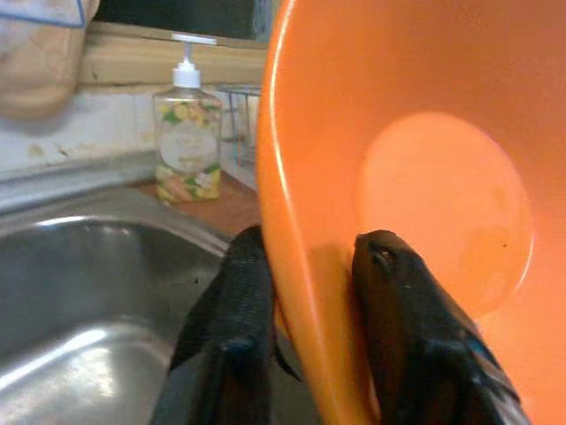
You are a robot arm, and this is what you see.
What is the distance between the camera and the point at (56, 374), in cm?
36.3 cm

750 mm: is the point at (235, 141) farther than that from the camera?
No

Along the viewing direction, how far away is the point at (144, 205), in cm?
40.2 cm

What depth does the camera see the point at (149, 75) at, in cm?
48.5 cm

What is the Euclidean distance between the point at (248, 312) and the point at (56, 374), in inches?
16.0 in

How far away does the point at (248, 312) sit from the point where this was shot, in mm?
62 mm

